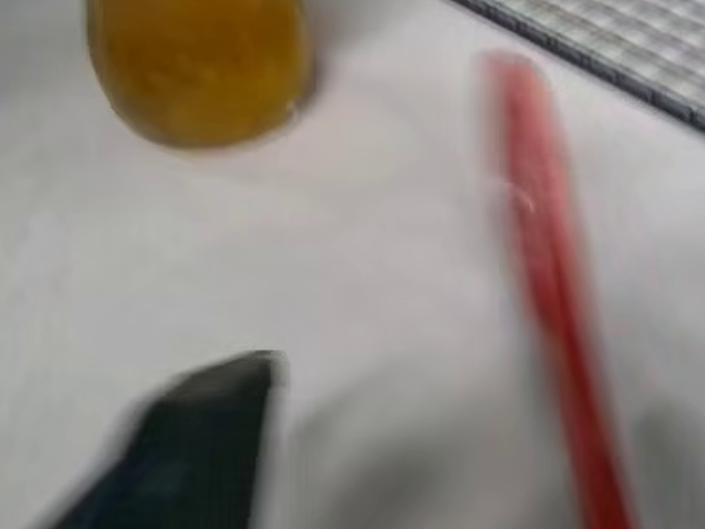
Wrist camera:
1. Can you measure the point at (345, 343) to the point at (582, 501) in cm? Tell me briefly.
Straight line: 5.6 cm.
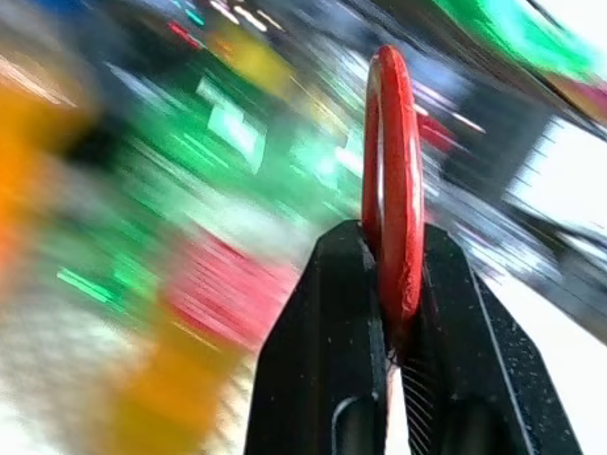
2. Can you measure the point at (54, 349) to the point at (544, 391) in cm? Tell me briefly.
Straight line: 22.8 cm.
